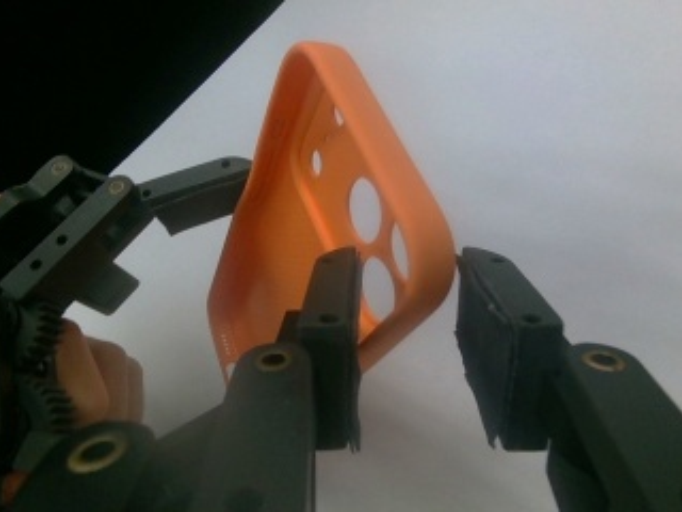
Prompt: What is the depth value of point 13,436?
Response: 0.130m

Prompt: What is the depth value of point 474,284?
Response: 0.089m

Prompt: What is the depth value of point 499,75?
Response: 0.317m

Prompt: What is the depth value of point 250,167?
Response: 0.160m

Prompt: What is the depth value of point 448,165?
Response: 0.293m

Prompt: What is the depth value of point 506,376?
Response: 0.074m

